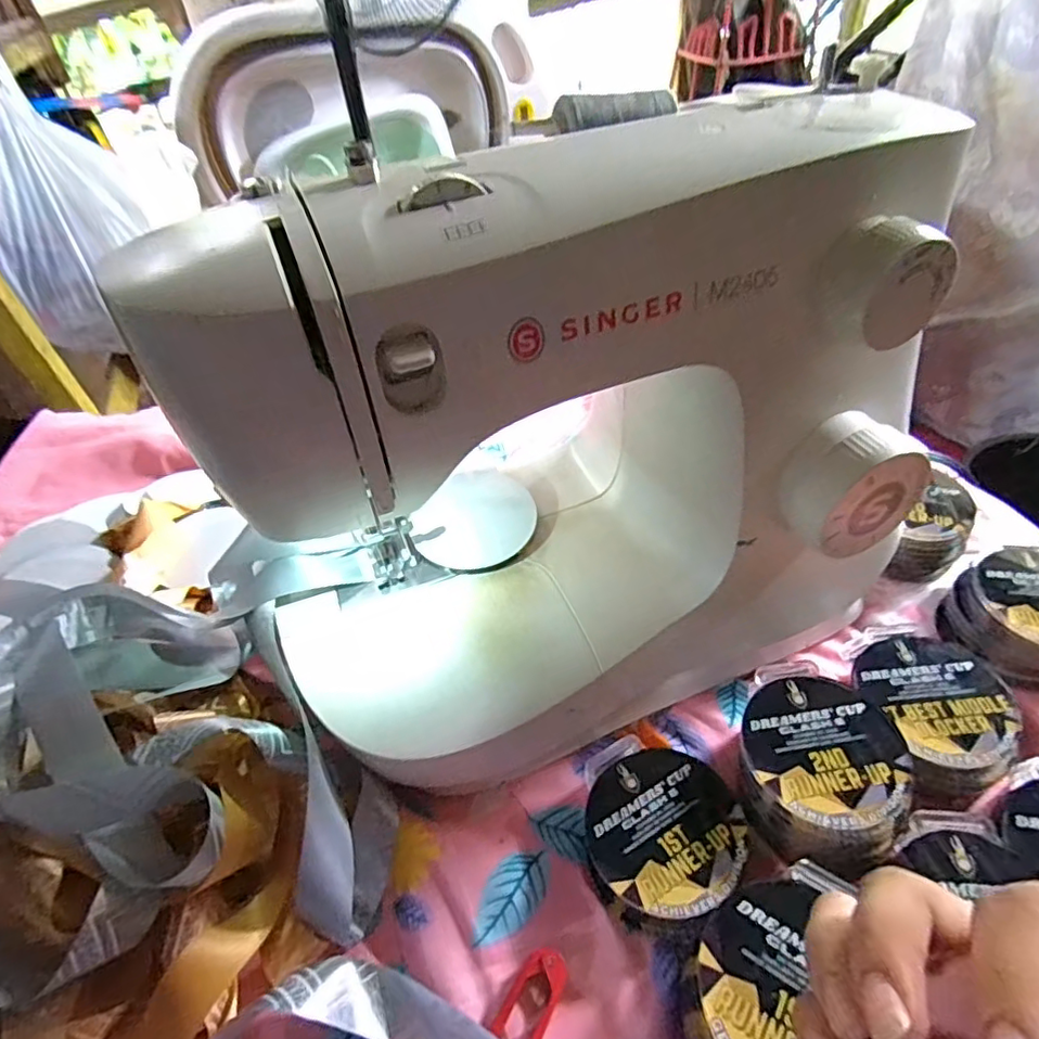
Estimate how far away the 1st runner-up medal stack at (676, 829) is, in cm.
30.5
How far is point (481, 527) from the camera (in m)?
0.361
